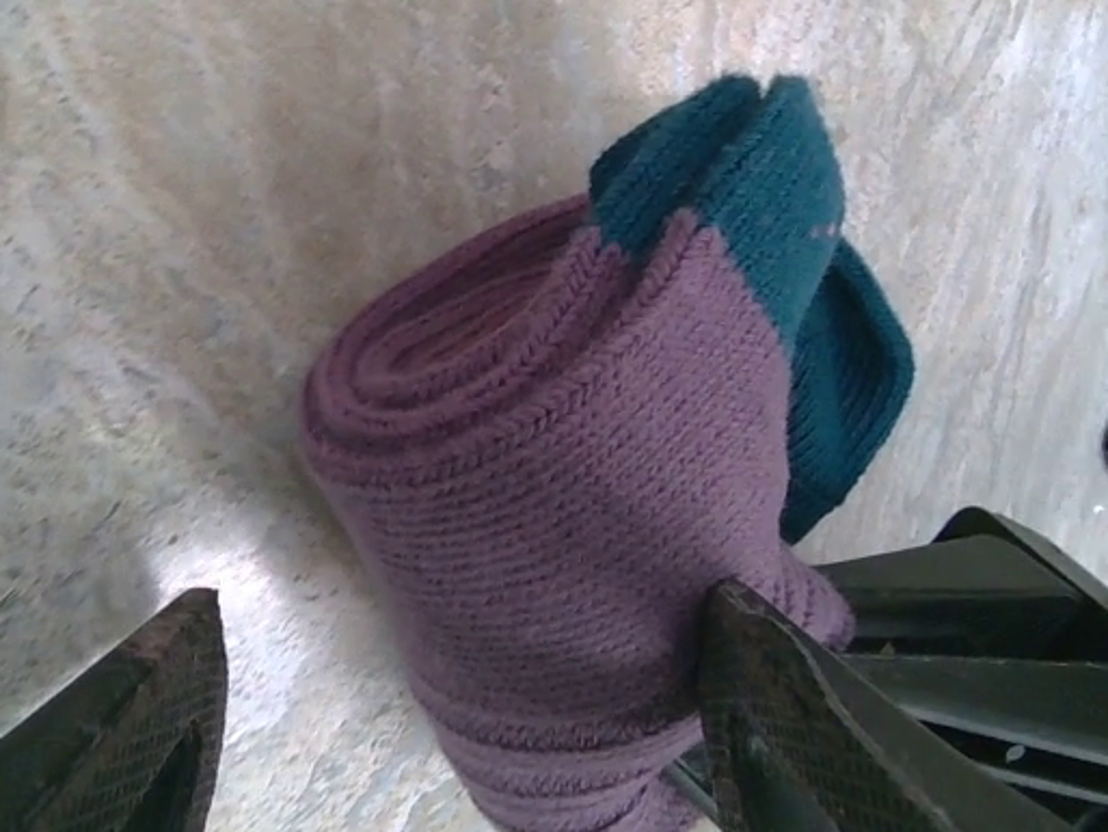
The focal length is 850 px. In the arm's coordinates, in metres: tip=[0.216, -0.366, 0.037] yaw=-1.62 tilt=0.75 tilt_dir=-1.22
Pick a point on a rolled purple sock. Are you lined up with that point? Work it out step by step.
Rolled purple sock: at (562, 467)
Where the gripper would land if lowered straight down: (463, 632)
Gap right in the image ≈ 0.003 m
Gap up in the image ≈ 0.023 m
Image right, in the arm's axes = (cos(yaw), sin(yaw)) = (cos(-1.62), sin(-1.62)) = (-0.049, -0.999)
Image up, in the arm's axes = (-sin(yaw), cos(yaw)) = (0.999, -0.049)
Move = gap right * image right + gap up * image up = 0.003 * (-0.049, -0.999) + 0.023 * (0.999, -0.049) = (0.023, -0.004) m
Target = tip + move = (0.216, -0.366) + (0.023, -0.004) = (0.239, -0.370) m
Length of the move = sqrt(0.023^2 + (-0.004)^2) = 0.023 m
Lined up (within 0.02 m)? 0.023 >= 0.02, so no
